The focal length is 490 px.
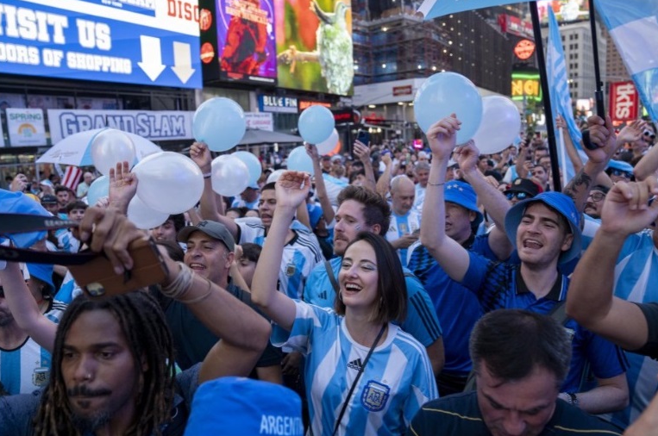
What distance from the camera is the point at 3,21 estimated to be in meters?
15.2

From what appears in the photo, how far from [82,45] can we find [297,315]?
19154 millimetres

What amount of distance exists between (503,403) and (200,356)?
1596 mm

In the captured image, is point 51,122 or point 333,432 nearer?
point 333,432

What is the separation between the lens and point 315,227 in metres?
5.41

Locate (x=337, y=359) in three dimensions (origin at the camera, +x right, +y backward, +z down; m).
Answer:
(0.04, -2.12, 0.61)

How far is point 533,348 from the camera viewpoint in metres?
1.44

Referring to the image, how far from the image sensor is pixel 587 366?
2.18m

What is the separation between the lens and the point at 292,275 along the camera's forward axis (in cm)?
394

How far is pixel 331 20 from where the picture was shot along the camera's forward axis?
35606mm

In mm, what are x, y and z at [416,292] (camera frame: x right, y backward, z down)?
(441, -2493, 378)

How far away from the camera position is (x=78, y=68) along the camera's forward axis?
17.8 meters

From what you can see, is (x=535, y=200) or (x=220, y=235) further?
(x=220, y=235)

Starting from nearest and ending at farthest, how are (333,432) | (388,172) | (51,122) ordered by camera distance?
(333,432)
(388,172)
(51,122)

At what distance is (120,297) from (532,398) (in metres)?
1.33

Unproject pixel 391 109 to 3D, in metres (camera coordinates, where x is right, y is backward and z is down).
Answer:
(6.99, -55.47, -12.28)

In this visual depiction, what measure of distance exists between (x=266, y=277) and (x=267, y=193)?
249cm

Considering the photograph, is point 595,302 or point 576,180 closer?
point 595,302

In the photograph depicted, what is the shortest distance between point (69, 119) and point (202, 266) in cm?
1471

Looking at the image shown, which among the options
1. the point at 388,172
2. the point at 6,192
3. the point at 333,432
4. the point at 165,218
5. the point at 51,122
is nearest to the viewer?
the point at 333,432

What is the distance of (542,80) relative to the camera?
3120mm

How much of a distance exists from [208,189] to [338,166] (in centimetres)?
685

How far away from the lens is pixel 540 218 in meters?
2.44
